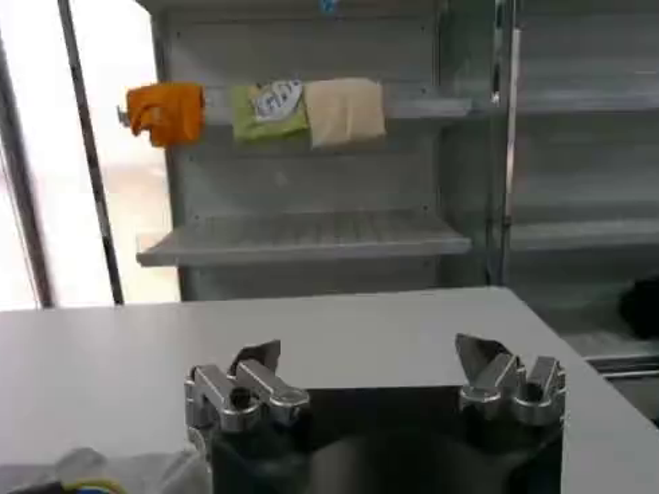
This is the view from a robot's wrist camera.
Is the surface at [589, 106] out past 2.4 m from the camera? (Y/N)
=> N
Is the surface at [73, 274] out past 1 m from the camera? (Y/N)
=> Y
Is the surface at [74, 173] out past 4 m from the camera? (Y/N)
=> N
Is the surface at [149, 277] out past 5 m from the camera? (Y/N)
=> N
